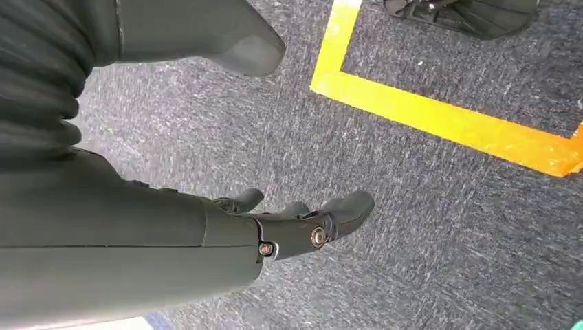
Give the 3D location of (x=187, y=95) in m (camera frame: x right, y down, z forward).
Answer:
(-0.301, -0.207, 0.855)

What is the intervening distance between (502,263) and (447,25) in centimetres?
41.8

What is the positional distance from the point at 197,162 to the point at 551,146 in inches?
31.75

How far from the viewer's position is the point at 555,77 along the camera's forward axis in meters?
0.435

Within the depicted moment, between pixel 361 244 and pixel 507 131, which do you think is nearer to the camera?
pixel 507 131

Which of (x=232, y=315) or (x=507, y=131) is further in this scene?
(x=232, y=315)

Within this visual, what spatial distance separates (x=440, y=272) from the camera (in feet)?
1.883

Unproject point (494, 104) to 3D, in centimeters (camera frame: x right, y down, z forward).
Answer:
(32.9, -10.1, 47.9)

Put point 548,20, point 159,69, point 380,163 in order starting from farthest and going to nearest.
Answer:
point 159,69 → point 380,163 → point 548,20

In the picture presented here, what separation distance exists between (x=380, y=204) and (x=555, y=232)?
0.915 feet

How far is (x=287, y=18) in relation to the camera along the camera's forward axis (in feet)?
2.121

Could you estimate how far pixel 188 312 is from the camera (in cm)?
108.0

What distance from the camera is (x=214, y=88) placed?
0.797m

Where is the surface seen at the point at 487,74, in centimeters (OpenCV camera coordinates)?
(31.6, -14.9, 47.5)

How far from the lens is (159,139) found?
96.6cm

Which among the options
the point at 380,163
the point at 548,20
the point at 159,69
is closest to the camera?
the point at 548,20

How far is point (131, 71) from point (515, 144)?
1.057 meters

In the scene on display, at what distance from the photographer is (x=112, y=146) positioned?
3.715 ft

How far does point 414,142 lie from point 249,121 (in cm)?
39.7

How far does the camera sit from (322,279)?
0.727 meters

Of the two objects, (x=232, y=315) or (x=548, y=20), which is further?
(x=232, y=315)

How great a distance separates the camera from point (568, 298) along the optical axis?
0.475 m

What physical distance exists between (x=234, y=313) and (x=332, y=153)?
0.632 meters
